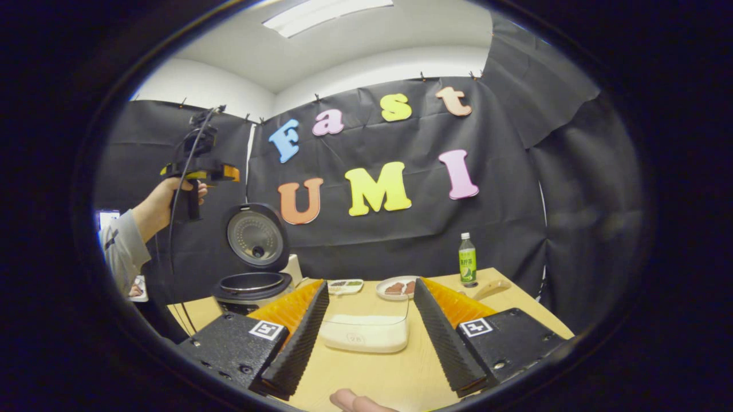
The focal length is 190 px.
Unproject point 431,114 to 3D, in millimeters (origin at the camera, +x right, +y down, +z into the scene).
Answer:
(408, -702, 988)

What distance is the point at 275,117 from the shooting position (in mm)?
1281

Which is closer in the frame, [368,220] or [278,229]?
[278,229]

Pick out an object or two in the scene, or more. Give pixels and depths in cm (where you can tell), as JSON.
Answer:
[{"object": "green bottle", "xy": [467, 259], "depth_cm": 55.9}, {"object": "wooden table", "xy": [372, 372]}, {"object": "white container", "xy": [365, 337], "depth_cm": 28.6}]

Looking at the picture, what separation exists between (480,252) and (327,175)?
1.029 m

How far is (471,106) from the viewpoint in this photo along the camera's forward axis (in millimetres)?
890

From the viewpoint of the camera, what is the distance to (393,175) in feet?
3.405

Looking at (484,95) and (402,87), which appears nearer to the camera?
(484,95)

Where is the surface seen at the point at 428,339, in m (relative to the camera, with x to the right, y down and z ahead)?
(0.137, 0.338, 0.303)

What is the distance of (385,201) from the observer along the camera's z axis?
1.035 m

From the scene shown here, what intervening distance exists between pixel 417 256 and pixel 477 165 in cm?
65.9

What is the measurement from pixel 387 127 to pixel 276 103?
1534 mm

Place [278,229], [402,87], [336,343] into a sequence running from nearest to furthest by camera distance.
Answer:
[336,343] < [278,229] < [402,87]

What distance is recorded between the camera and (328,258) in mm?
1041

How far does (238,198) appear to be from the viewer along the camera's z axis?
1035mm

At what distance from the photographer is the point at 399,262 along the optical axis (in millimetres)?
956

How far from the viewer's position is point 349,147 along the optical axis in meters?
1.096

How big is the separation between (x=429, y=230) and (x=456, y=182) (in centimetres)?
32.8
